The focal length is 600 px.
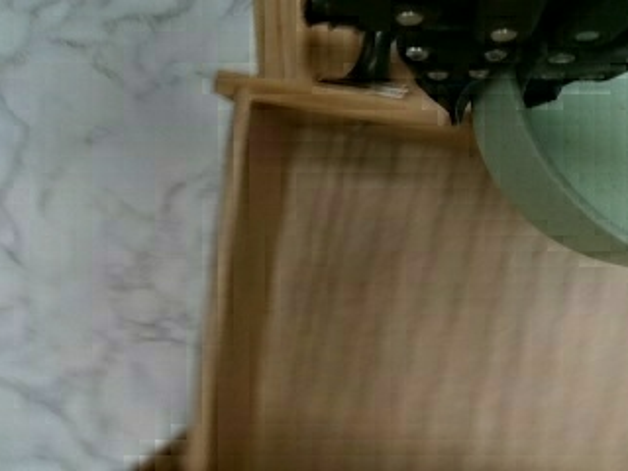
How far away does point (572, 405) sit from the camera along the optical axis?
0.348 metres

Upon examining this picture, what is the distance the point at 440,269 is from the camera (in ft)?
1.201

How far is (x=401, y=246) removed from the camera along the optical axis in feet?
1.218

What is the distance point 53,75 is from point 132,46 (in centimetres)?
6.6

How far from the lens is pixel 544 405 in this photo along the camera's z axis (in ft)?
1.153

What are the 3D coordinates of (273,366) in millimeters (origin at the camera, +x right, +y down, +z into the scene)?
(-26, 84, 392)

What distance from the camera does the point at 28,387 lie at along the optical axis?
473 mm

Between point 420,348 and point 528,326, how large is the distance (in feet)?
0.216

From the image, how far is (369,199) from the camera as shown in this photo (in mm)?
375

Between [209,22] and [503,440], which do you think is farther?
[209,22]

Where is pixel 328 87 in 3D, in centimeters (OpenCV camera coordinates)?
(0.7, -7.2, 29.2)

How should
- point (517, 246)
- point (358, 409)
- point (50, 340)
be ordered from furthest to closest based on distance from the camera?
point (50, 340)
point (358, 409)
point (517, 246)

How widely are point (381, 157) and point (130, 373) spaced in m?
0.242

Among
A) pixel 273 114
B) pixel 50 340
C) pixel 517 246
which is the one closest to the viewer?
pixel 273 114

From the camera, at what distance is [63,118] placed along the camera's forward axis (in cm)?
46.3

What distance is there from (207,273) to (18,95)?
199 mm

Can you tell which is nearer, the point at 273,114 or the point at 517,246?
the point at 273,114

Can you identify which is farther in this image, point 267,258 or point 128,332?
point 128,332

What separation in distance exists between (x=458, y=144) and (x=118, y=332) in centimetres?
27.8

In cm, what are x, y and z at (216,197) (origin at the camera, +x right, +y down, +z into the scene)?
(-6.8, -2.7, 43.3)

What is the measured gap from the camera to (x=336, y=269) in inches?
14.98

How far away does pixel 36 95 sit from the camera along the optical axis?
1.535 ft

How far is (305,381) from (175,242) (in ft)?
0.456
